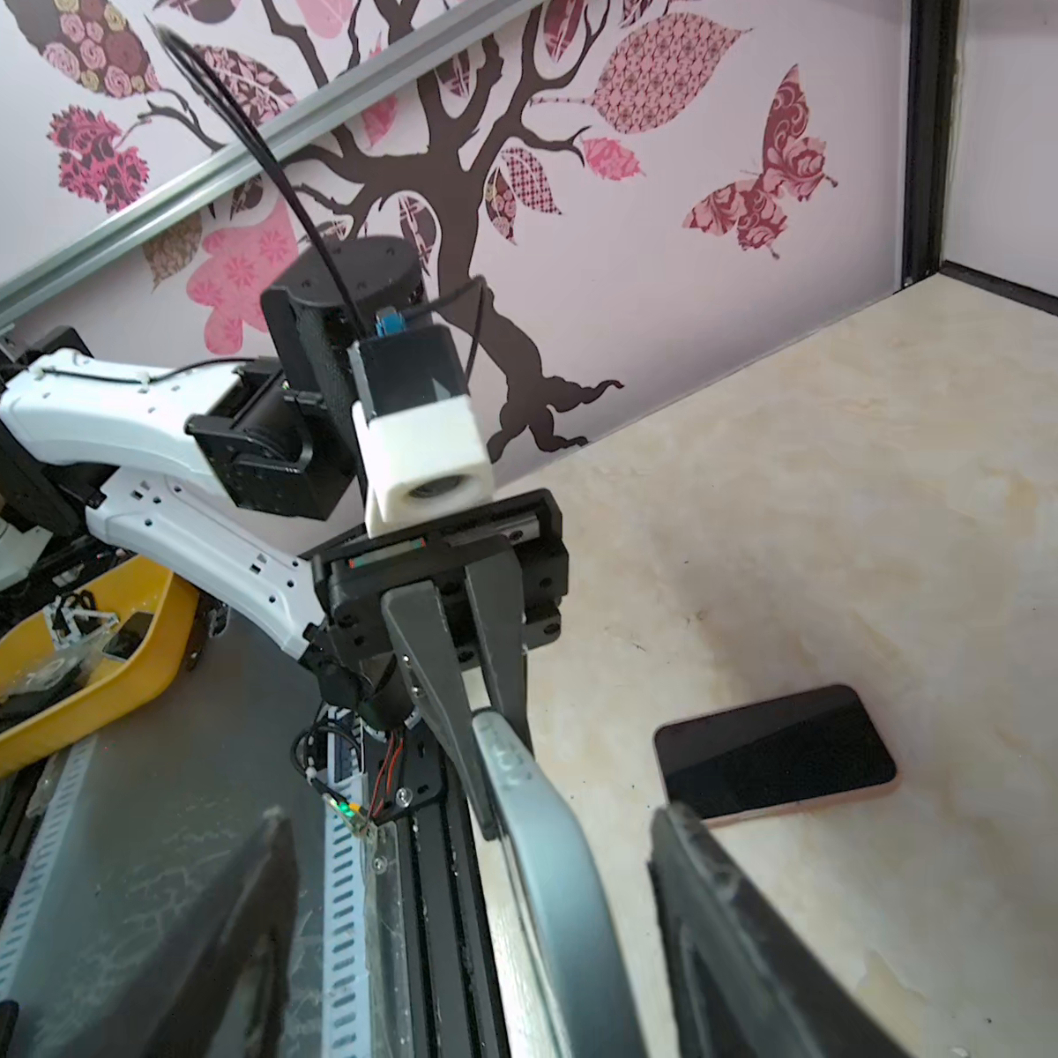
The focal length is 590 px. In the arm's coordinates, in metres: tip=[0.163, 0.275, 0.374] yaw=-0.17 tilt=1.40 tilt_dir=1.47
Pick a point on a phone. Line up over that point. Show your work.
Phone: at (799, 747)
Spot straight below the gripper: below the picture
Offset right in the picture ≈ 0.115 m
Offset up in the picture ≈ 0.185 m
Picture right, in the arm's axes = (cos(yaw), sin(yaw)) = (cos(-0.17), sin(-0.17)) = (0.986, -0.169)
Picture up, in the arm's axes = (-sin(yaw), cos(yaw)) = (0.169, 0.986)
Move = offset right × picture right + offset up × picture up = 0.115 × (0.986, -0.169) + 0.185 × (0.169, 0.986) = (0.145, 0.163) m
Target = tip + move = (0.163, 0.275) + (0.145, 0.163) = (0.308, 0.438) m
Length of the move = √(0.145² + 0.163²) = 0.218 m
Lined up already (within 0.02 m)? 0.218 ≥ 0.02, so no
